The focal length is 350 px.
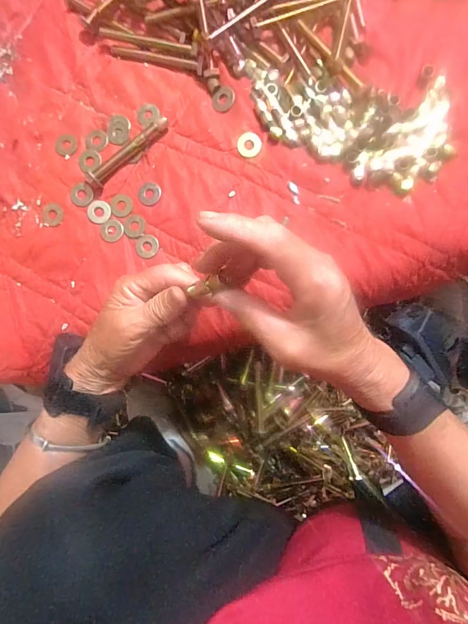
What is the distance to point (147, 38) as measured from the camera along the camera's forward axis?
383 mm

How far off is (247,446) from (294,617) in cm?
28.7

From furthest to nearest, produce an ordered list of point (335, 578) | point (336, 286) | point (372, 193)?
point (372, 193) > point (335, 578) > point (336, 286)

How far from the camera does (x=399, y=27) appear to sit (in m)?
0.363

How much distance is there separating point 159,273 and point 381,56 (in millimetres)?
322

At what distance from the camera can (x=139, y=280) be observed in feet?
0.934

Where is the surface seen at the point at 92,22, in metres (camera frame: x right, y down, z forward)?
(-0.149, -0.304, 0.372)

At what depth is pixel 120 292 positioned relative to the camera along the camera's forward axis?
0.938ft

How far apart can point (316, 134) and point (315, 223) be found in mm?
89

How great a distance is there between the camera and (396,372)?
23.7 cm

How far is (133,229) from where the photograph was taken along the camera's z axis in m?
0.371

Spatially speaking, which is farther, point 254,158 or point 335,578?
point 254,158

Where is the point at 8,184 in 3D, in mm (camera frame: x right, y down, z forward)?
(-243, -138, 381)

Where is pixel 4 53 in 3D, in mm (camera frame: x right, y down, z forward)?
(-254, -287, 392)

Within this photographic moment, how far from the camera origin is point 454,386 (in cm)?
56.0

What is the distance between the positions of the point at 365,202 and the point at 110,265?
269mm

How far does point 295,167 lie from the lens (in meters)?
0.361

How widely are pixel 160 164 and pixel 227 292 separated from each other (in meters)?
0.220

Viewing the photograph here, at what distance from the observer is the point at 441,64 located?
1.165ft

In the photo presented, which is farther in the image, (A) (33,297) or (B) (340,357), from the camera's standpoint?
(A) (33,297)

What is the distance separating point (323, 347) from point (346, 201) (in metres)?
0.206

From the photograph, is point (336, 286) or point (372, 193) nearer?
point (336, 286)

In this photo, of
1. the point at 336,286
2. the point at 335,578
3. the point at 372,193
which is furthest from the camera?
the point at 372,193
